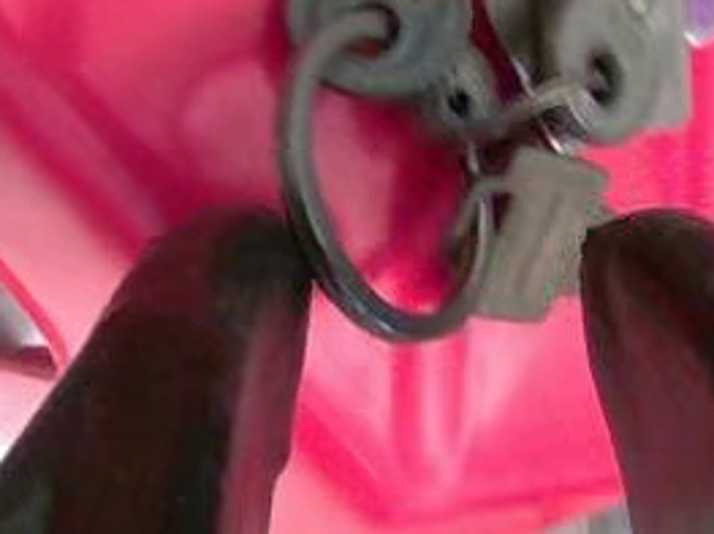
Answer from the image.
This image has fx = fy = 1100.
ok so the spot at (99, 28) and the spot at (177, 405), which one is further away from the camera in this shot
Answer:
the spot at (99, 28)
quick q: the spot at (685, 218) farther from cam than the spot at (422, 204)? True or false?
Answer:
false
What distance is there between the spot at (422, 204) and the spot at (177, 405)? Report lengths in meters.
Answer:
0.063 m
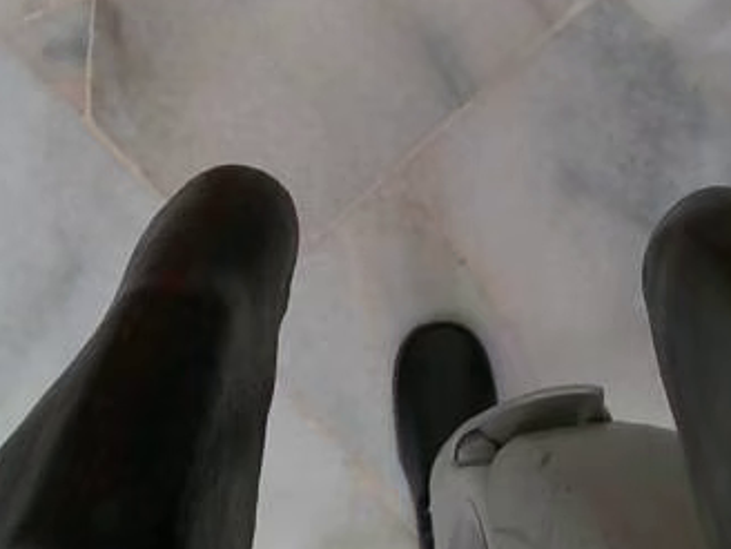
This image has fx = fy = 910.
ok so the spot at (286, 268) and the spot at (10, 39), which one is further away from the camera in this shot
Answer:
the spot at (10, 39)
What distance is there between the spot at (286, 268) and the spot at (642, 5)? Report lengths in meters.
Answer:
0.608 m
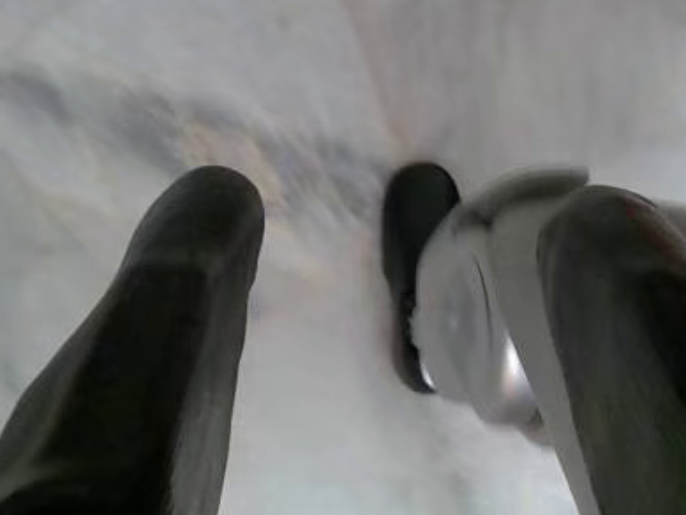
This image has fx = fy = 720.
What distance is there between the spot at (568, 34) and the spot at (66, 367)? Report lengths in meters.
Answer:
0.652 m
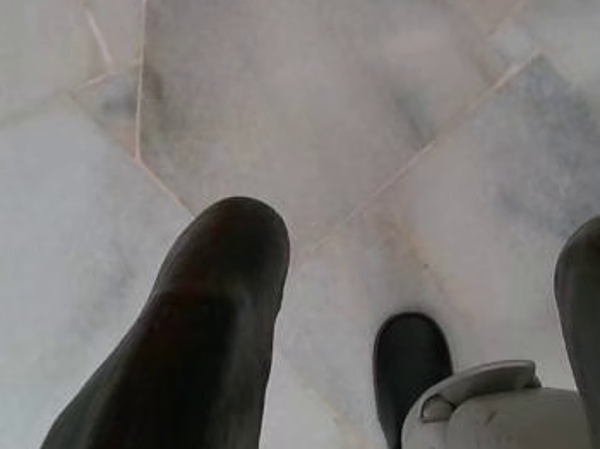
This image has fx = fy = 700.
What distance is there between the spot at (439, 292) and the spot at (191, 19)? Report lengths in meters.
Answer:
0.348 m
